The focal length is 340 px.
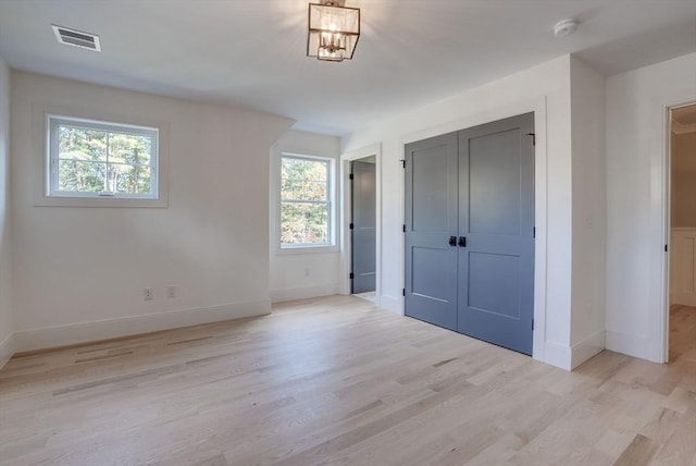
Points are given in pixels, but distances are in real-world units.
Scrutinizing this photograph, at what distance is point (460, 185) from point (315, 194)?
7.91 feet

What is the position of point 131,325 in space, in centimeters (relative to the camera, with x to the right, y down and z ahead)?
(-219, 93, 340)

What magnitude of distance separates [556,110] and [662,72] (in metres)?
0.91

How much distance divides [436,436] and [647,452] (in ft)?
3.34

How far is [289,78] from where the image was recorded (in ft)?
10.1

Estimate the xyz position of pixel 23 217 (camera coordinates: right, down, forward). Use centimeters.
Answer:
(-285, -14, 297)

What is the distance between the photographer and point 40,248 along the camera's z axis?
3.04 metres

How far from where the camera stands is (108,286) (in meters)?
3.31

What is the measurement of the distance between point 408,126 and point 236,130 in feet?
6.67

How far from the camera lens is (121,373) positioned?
2.54m

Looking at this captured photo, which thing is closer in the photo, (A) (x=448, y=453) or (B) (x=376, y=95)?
(A) (x=448, y=453)

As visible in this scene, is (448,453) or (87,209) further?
(87,209)

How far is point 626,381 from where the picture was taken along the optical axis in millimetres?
2395

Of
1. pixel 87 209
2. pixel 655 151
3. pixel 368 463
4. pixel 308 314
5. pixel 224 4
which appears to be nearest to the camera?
pixel 368 463

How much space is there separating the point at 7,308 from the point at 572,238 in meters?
4.63

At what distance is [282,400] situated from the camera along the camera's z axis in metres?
2.17

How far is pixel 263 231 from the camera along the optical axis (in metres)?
4.20

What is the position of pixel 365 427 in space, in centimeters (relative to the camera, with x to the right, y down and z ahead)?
(10, 108, 188)

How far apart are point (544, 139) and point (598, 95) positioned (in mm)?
731

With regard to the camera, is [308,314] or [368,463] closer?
[368,463]

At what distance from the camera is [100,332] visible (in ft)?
10.7

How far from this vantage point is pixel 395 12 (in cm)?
205

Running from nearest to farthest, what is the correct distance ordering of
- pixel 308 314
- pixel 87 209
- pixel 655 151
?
pixel 655 151
pixel 87 209
pixel 308 314
